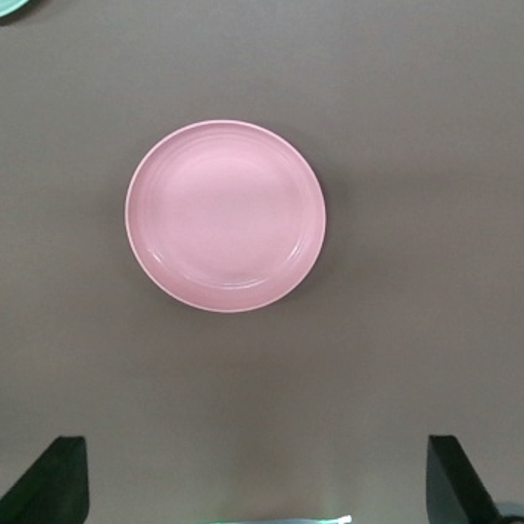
[request] How much is the width of the pink plate? (Unit: cm)
[reply] 19.6 cm
[request] Checking: how far is the pink plate from my camera right now? (Unit: cm)
[reply] 59.3 cm
